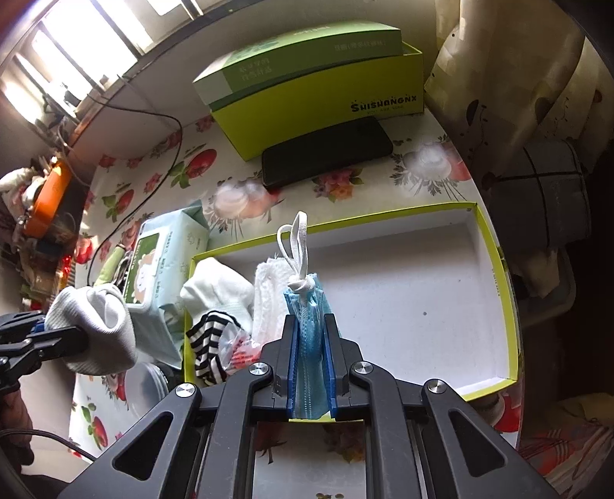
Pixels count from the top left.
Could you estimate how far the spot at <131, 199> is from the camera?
42.2cm

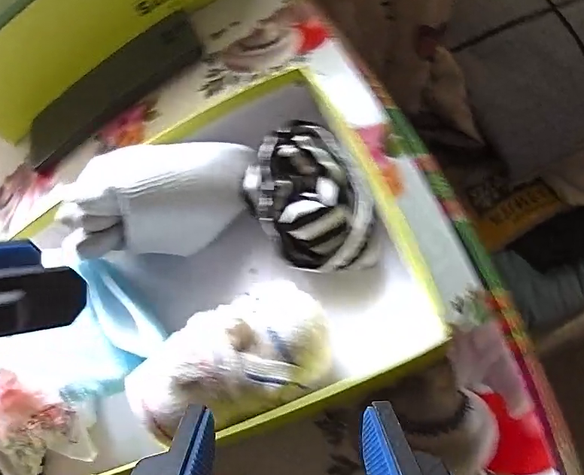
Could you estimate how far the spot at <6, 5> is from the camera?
27.2cm

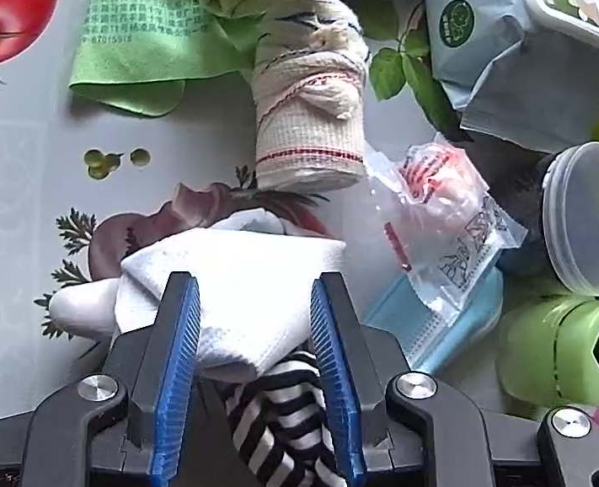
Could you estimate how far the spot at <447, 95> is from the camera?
23.7cm

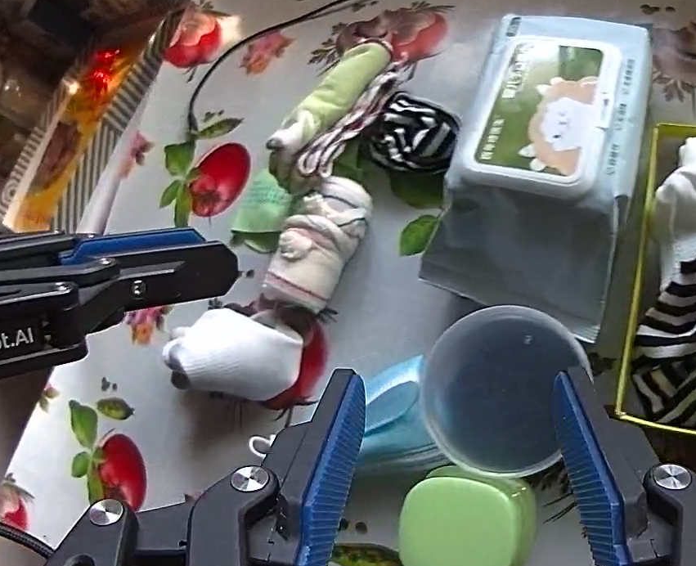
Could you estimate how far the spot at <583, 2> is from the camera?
29.8cm

